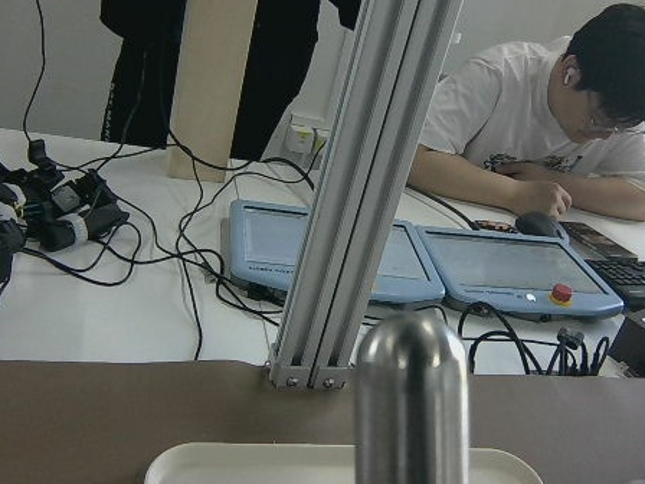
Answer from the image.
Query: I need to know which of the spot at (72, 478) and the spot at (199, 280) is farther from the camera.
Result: the spot at (199, 280)
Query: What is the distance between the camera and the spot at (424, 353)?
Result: ~118 millimeters
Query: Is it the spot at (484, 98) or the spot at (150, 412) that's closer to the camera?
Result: the spot at (150, 412)
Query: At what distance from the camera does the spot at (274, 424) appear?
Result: ~544 millimeters
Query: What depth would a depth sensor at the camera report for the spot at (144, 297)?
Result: ~825 millimeters
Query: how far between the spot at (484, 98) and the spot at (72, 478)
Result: ~1077 millimeters
